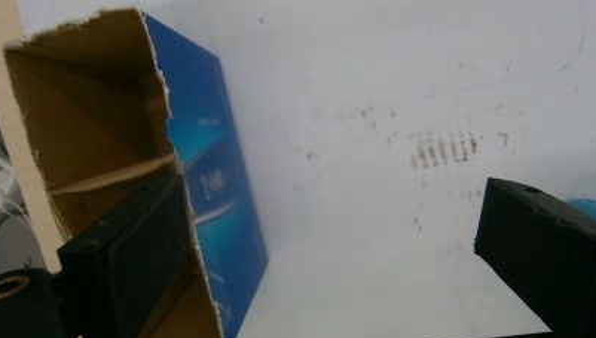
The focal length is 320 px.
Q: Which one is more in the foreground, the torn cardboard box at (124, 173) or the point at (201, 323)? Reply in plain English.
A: Between the torn cardboard box at (124, 173) and the point at (201, 323), the lens is nearest to the torn cardboard box at (124, 173).
